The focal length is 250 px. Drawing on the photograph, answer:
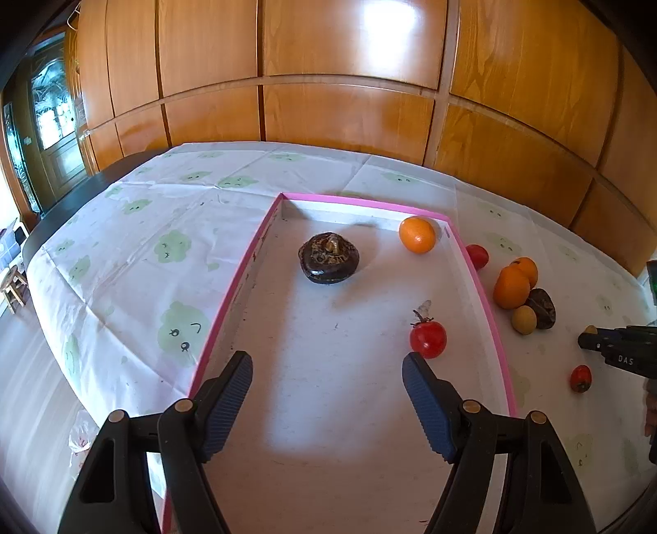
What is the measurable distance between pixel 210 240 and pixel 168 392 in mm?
162

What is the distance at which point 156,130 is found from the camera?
56.5cm

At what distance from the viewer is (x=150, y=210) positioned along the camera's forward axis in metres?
0.298

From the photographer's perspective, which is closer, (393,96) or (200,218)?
(200,218)

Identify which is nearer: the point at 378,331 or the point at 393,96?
the point at 378,331

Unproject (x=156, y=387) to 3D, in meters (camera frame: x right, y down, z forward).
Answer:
(-0.118, 0.070, 0.137)

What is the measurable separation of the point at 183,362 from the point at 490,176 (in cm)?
56.3

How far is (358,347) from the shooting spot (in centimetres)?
16.8

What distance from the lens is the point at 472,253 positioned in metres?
0.229

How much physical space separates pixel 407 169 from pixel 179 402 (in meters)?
0.457

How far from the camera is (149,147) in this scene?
2.046 feet

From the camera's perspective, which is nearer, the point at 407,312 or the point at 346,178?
the point at 407,312

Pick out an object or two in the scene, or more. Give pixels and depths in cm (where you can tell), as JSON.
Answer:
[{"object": "wooden panelled wall", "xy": [329, 82], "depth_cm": 37.7}, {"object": "small stool", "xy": [14, 288]}, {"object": "pink-rimmed tray", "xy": [230, 296], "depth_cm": 15.9}, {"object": "dark brown fruit", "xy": [329, 258], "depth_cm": 19.1}, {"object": "red tomato", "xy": [428, 339], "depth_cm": 15.1}]

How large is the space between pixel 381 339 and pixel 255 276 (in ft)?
0.367

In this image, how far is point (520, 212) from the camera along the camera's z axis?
1.148 ft

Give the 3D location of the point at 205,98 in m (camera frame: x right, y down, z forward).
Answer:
(-0.311, -0.483, 0.460)

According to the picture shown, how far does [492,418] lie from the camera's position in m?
0.061

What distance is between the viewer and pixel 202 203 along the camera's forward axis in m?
0.299
